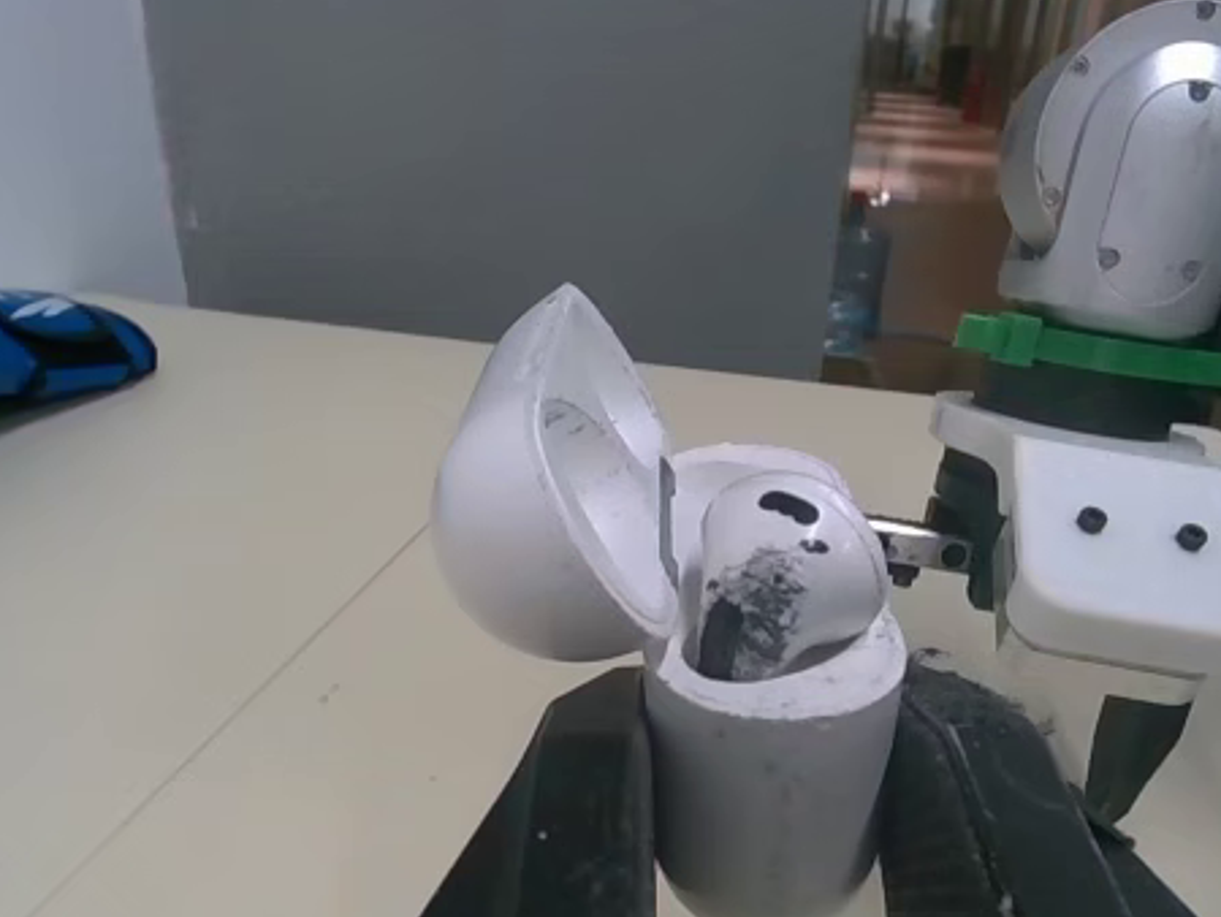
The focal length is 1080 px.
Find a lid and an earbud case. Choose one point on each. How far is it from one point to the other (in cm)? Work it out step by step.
Lid: at (535, 489), depth ≈ 7.6 cm
Earbud case: at (761, 782), depth ≈ 7.8 cm
Gap across the image ≈ 2.6 cm
Depth gap = 7.8 - 7.6 = 0.2 cm
Total distance = √(gap across the image² + depth gap²) = √(2.6² + 0.2²) = 2.6 cm
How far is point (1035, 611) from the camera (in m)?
0.210
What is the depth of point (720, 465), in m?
0.091
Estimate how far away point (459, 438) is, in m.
0.084
